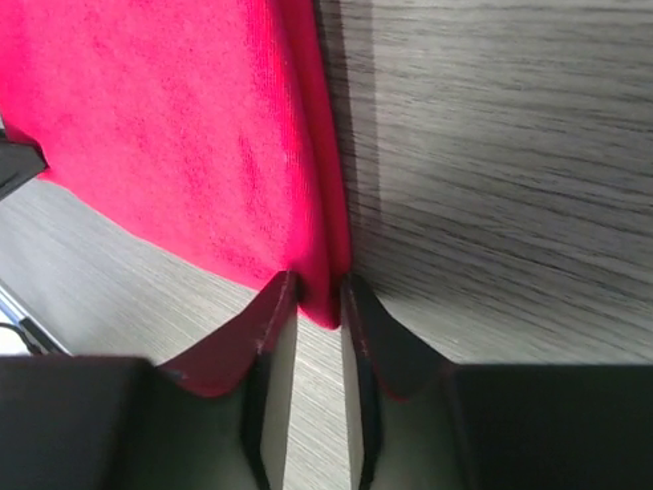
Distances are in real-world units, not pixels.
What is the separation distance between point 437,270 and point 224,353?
62 millimetres

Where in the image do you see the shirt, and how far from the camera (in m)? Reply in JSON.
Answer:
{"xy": [151, 75], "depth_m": 0.150}

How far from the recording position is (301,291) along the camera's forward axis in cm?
14.9

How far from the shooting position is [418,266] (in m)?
0.13

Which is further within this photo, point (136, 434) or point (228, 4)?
point (228, 4)

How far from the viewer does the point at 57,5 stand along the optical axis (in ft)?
0.56

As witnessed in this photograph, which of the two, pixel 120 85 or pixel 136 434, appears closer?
pixel 136 434

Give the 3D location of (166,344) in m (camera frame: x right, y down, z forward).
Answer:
(-0.091, 0.056, 0.298)

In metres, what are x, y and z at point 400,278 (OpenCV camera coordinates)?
(0.020, 0.009, 0.139)

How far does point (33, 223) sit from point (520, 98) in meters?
0.38

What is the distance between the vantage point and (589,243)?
9.8 cm

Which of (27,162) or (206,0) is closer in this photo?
(206,0)

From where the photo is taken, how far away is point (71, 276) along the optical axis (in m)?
0.37

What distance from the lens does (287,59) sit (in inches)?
4.45

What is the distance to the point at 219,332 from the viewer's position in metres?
0.10

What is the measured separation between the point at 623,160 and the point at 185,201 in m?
0.13

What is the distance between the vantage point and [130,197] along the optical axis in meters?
0.20

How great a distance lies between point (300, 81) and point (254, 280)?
0.07m
